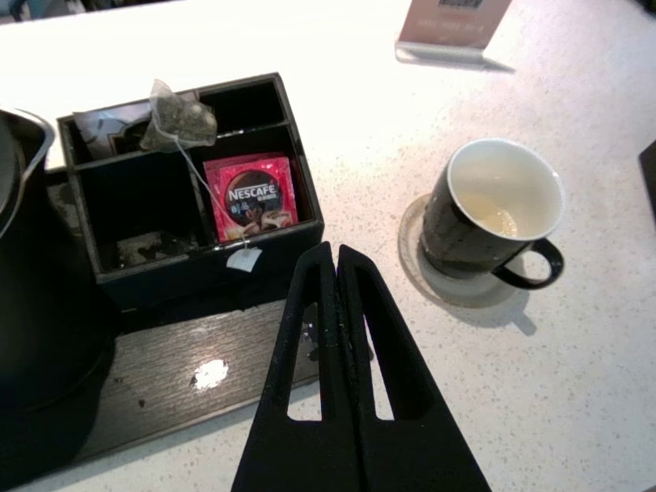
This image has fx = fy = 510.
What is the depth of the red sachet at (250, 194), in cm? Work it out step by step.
Actual size ≈ 6.1 cm
Opposite edges: (212, 202), (292, 186)
Size in pixels = √((292 - 212)² + (202 - 186)²) = 82 px
Depth = focal length × actual size / size in pixels = 510 × 6.1 / 82 = 37.9 cm
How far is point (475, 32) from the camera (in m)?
0.534
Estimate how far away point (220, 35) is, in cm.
51.2
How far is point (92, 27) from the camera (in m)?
0.494
